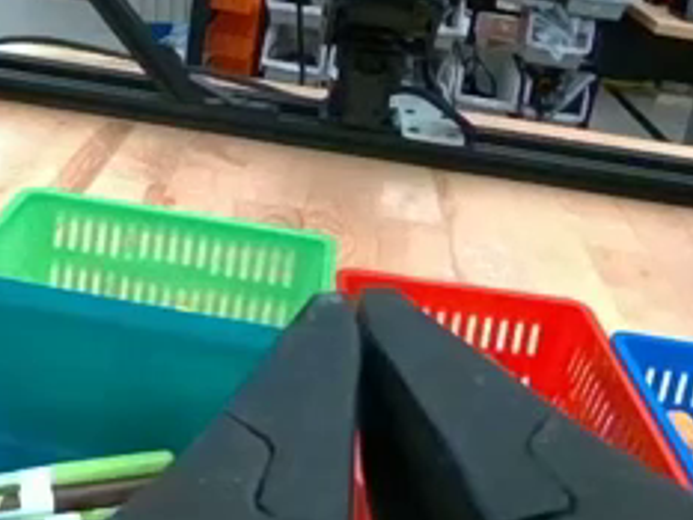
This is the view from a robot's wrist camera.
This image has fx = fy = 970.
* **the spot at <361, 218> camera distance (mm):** 648
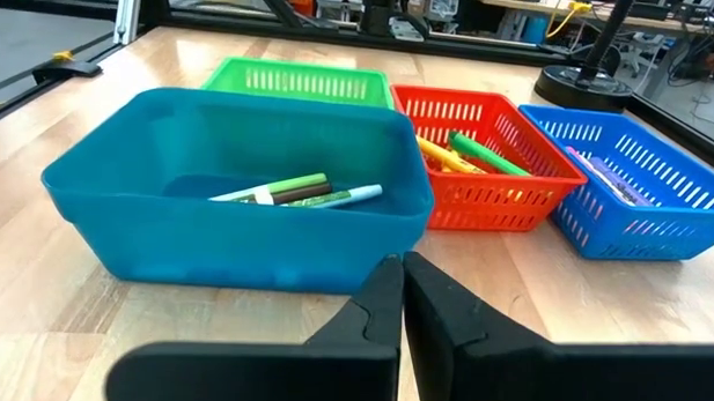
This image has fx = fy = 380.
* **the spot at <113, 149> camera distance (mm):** 218
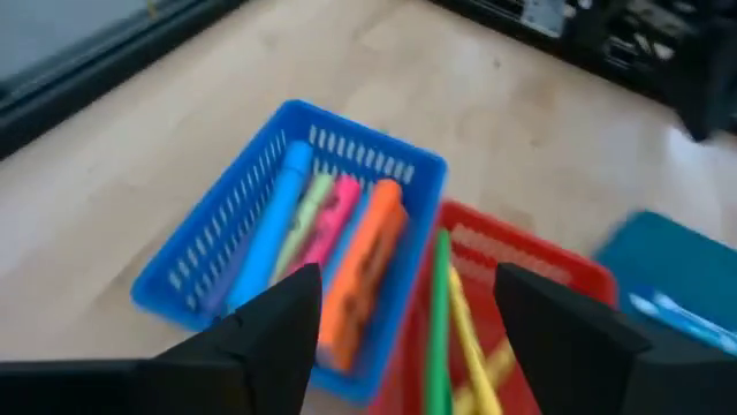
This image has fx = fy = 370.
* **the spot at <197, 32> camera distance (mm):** 335
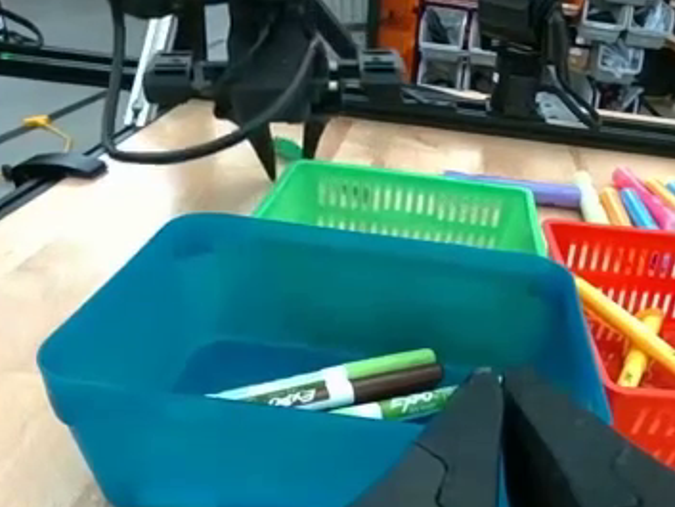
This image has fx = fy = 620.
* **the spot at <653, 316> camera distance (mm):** 335
